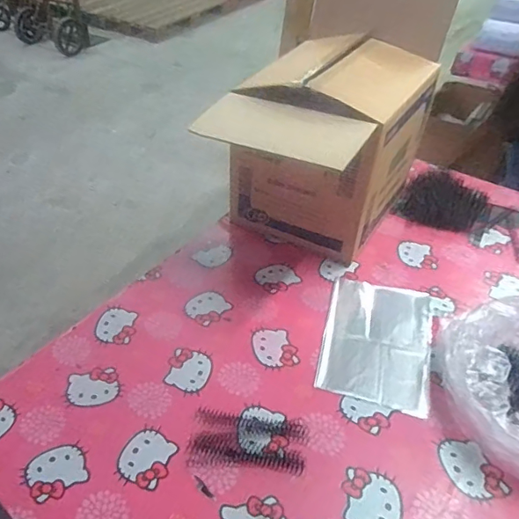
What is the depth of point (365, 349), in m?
0.828
